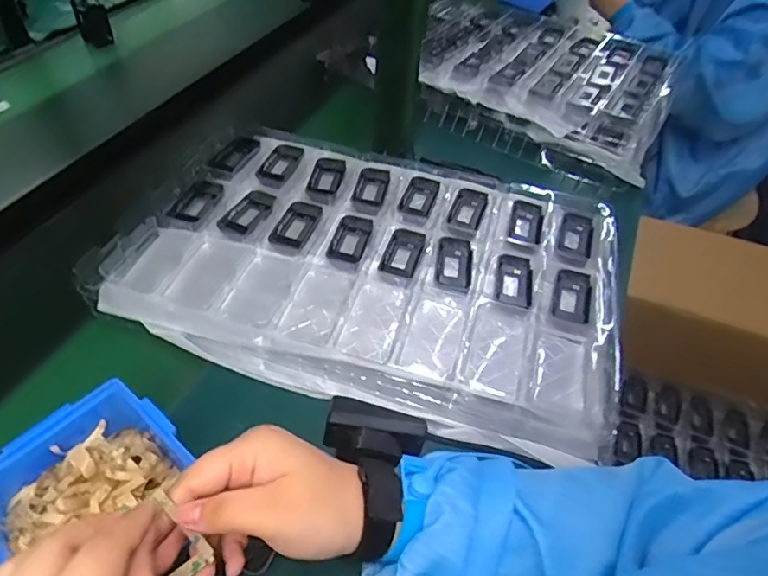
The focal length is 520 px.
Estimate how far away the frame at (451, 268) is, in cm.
55.0
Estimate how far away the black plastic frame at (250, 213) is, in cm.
57.8
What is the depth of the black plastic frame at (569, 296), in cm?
53.5
